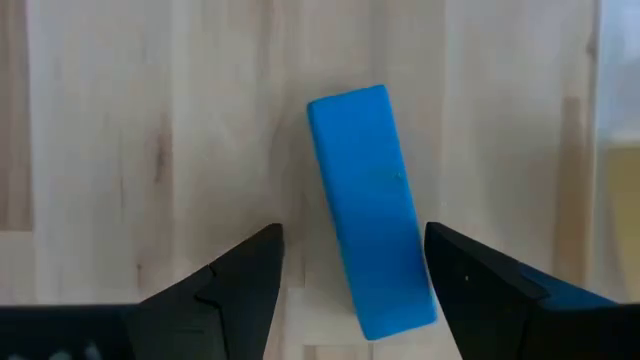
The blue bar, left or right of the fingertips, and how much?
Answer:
0.003 meters to the right or so.
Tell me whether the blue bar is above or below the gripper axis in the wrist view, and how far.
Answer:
You need 0.013 meters up.
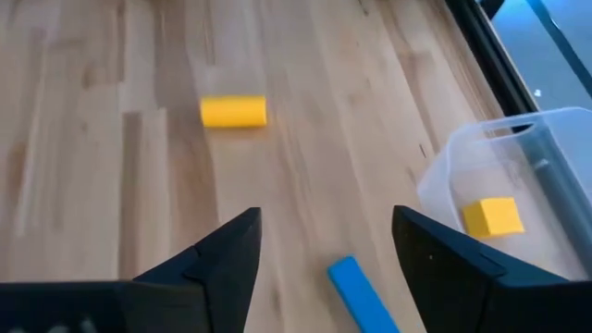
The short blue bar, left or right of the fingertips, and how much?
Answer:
0.038 meters to the right or so.
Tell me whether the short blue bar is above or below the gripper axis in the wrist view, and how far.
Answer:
You need 0.127 meters down.
